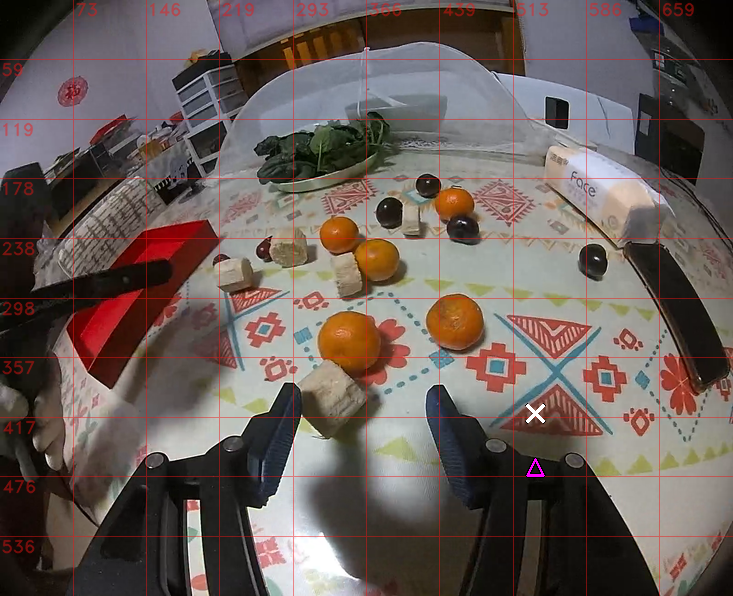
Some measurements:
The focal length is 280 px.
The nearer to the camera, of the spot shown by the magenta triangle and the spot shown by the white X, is the spot shown by the magenta triangle.
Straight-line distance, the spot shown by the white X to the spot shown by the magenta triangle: 8.0 centimetres.
